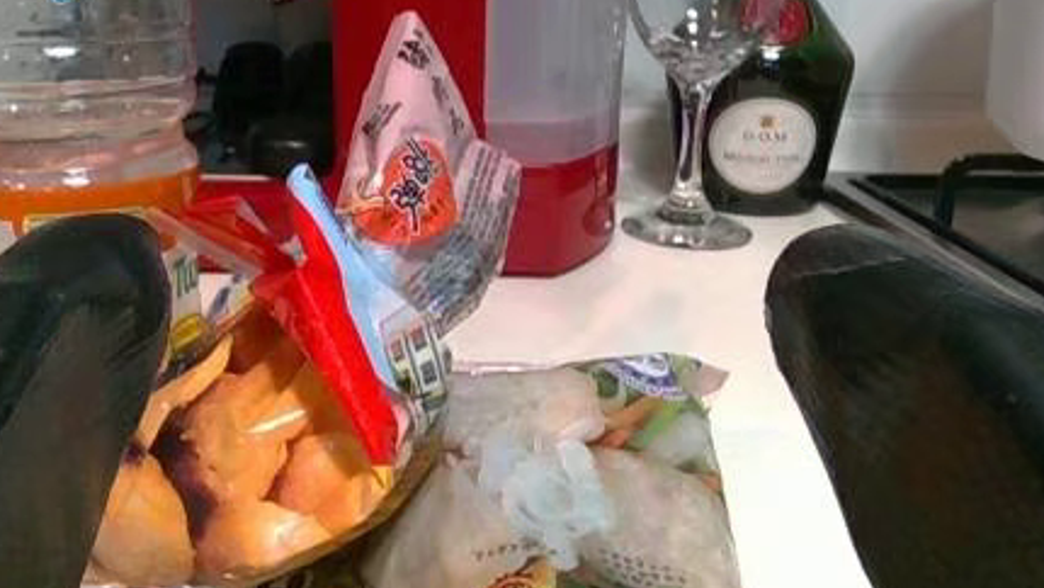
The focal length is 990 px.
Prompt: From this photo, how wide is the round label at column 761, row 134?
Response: around 58 mm

